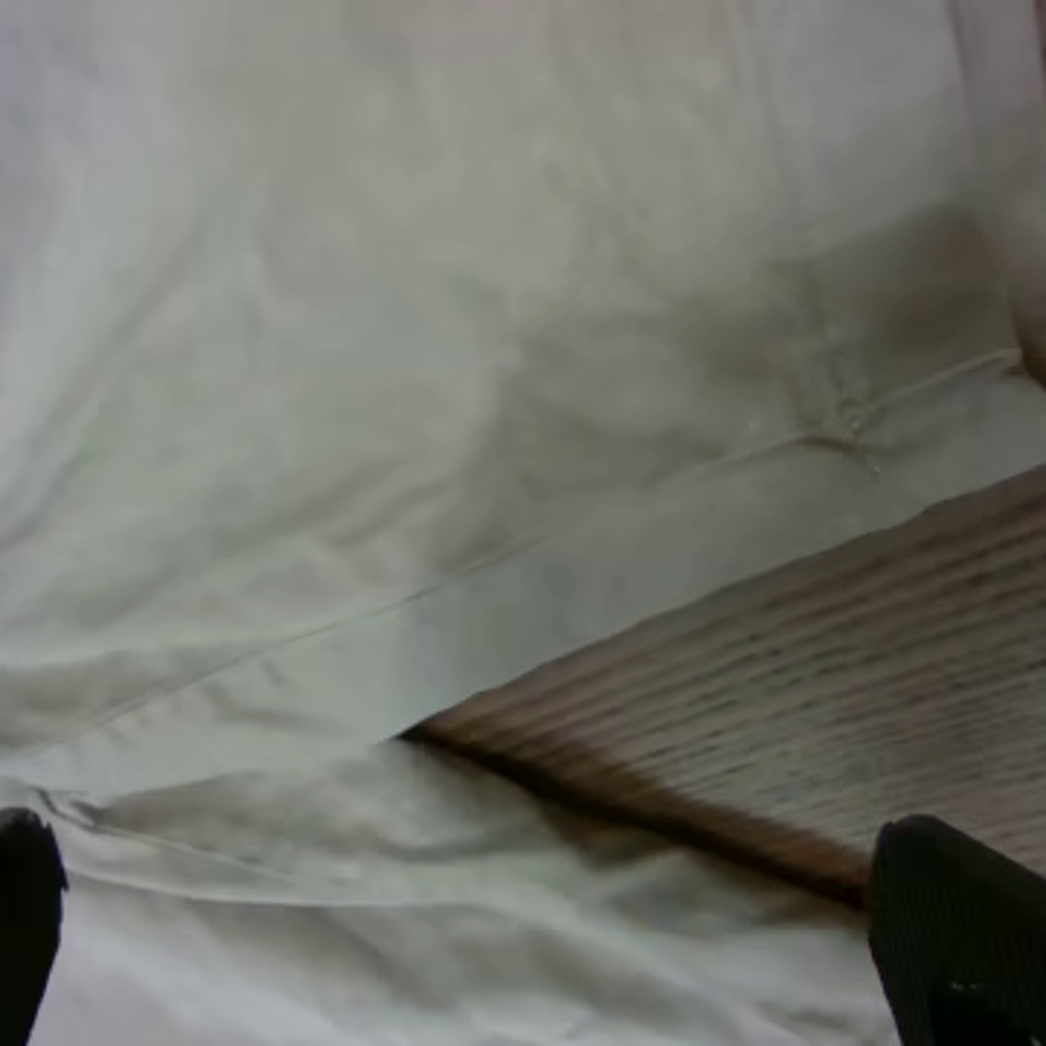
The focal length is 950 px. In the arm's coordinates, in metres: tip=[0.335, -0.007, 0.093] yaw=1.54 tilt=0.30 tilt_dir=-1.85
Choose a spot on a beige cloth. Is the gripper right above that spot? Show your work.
Beige cloth: pixel (190, 364)
Where the gripper would land: (614, 521)
Offset right in the image ≈ -0.095 m
Offset up in the image ≈ 0.025 m
Image right, in the arm's axes = (cos(yaw), sin(yaw)) = (cos(1.54), sin(1.54)) = (0.031, 1.000)
Image up, in the arm's axes = (-sin(yaw), cos(yaw)) = (-1.000, 0.031)
Move = offset right × image right + offset up × image up = -0.095 × (0.031, 1.000) + 0.025 × (-1.000, 0.031) = (-0.028, -0.094) m
New position = tip + move = (0.335, -0.007) + (-0.028, -0.094) = (0.307, -0.101) m
Length of the move = √((-0.028)² + (-0.094)²) = 0.098 m
Lined up (within 0.02 m)? 0.098 ≥ 0.02, so no
